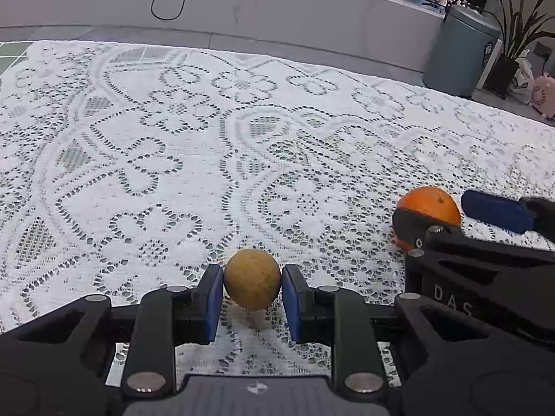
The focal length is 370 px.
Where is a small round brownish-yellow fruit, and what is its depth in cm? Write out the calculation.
Pixel: (250, 272)
Edges: (252, 249), (252, 310)
Size in the image = 310 - 249 = 61 px
True size ~ 2.6 cm
Depth = focal length * true size / size in the image = 370 * 2.6 / 61 = 15.8 cm
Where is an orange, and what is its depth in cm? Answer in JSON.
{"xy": [429, 200], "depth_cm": 20.6}
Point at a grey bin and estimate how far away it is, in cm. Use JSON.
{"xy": [465, 41], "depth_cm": 128.1}
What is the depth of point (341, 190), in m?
0.255
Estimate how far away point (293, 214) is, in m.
0.229
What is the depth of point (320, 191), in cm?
24.9
